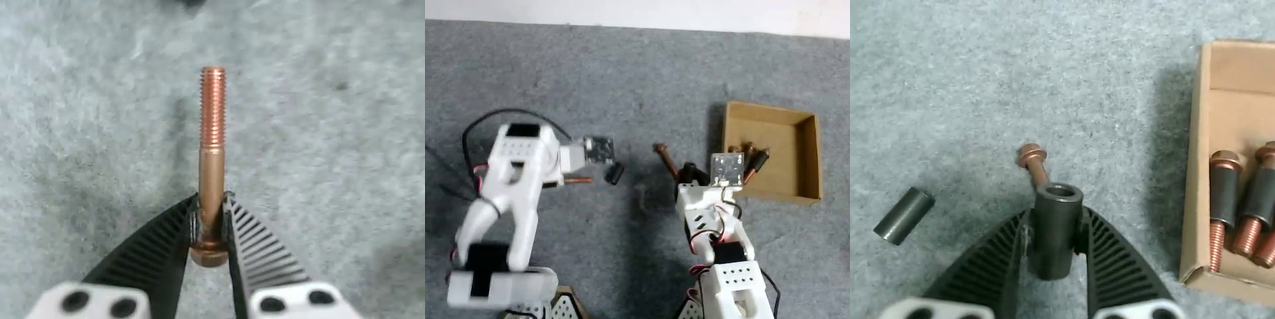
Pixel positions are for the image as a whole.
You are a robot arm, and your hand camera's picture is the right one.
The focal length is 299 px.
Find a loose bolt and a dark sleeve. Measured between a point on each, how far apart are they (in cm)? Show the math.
Loose bolt: at (1034, 164), depth: about 19.6 cm
Dark sleeve: at (1057, 227), depth: about 12.1 cm
Difference in the image plane: about 3.0 cm
Depth difference = 19.6 - 12.1 = 7.5 cm
Total distance = sqrt(difference in the image plane^2 + depth difference^2) = sqrt(3.0^2 + 7.5^2) = 8.1 cm
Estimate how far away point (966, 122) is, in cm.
23.6
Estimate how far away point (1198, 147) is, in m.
0.158
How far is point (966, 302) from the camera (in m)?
0.074
